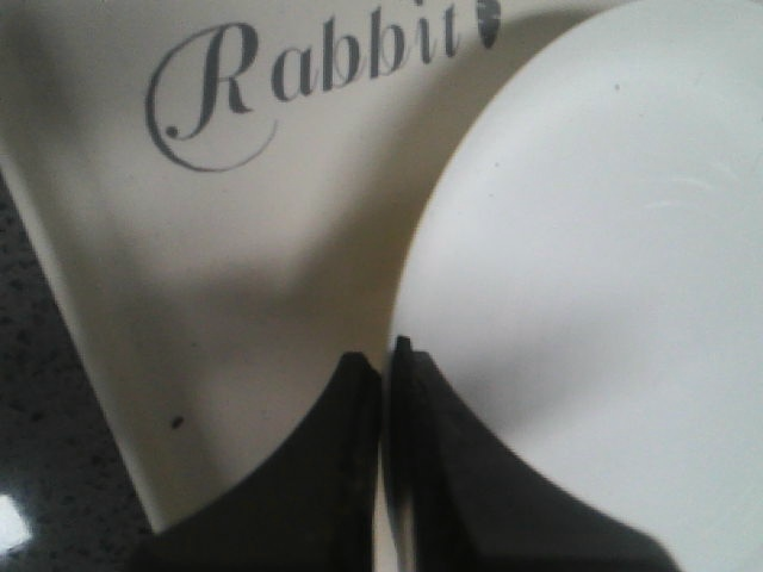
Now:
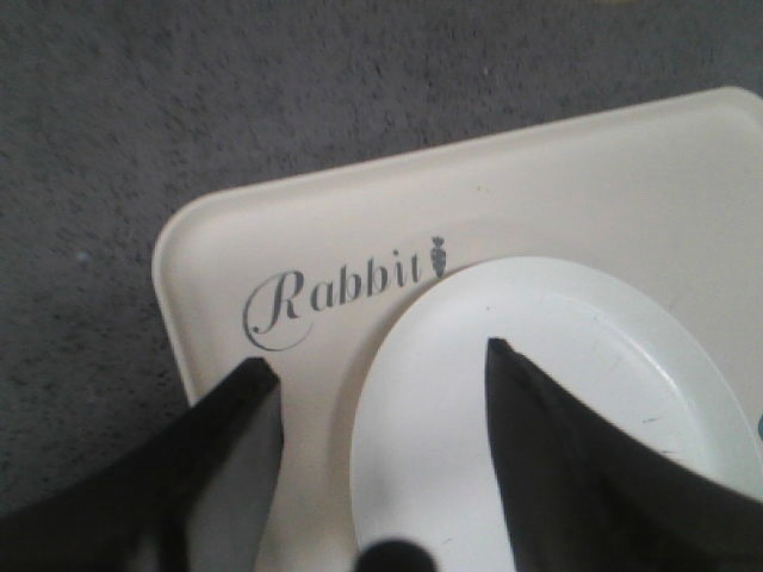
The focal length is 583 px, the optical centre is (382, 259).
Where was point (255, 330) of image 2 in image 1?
[172, 133]
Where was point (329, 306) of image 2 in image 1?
[305, 94]
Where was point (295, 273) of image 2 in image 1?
[241, 27]
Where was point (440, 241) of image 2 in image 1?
out of view
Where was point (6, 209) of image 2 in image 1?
out of view
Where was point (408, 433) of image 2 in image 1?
[431, 303]
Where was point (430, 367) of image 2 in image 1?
[469, 202]
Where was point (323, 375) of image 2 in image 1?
[298, 215]
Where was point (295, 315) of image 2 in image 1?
[243, 106]
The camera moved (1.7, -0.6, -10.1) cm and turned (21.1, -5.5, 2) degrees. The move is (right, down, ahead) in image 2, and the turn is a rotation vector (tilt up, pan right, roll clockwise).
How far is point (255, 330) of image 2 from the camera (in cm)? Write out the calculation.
Same point in image 1: (172, 133)
Lens distortion: small
Corrected for the turn = (172, 133) rotated by (-21.1, 5.5, -2) degrees = (235, 357)
Shift in y = 357 - 330 = 27 px
Pixels from centre = 357 - 259 = 98 px
Depth = (focal length * move down - pixels from centre * move ahead) / shift = (583 * (-0.6) - 98 * (-10.1)) / 27 = (-349.8 - (-989.8)) / 27 = 640 / 27 = 23.7 cm
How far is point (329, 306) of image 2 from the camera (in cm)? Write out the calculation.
Same point in image 1: (305, 94)
Lens distortion: small
Corrected for the turn = (305, 94) rotated by (-21.1, 5.5, -2) degrees = (362, 315)
Shift in x = 362 - 329 = 33 px
Pixels from centre = 362 - 382 = -20 px
Depth = (focal length * move right - pixels from centre * move ahead) / shift = (583 * 1.7 - (-20) * (-10.1)) / 33 = (991.1 - 202) / 33 = 789.1 / 33 = 23.9 cm
